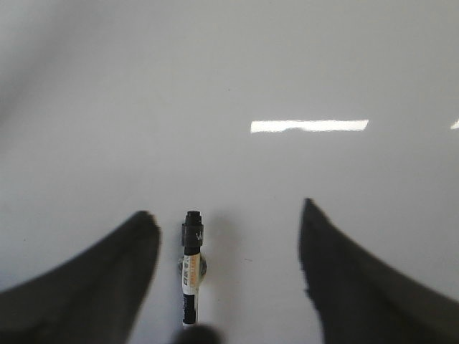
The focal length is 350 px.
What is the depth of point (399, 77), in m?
0.37
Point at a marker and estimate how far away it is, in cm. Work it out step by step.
Pixel: (191, 228)
Endpoints: (188, 326), (193, 211)
Size in pixels = √((193 − 188)² + (326 − 211)²) = 115 px
Real size ≈ 11.2 cm
Distance = focal length × real size / size in pixels = 350 × 11.2 / 115 = 34.1 cm
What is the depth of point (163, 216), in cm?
37.4
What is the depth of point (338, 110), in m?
0.37
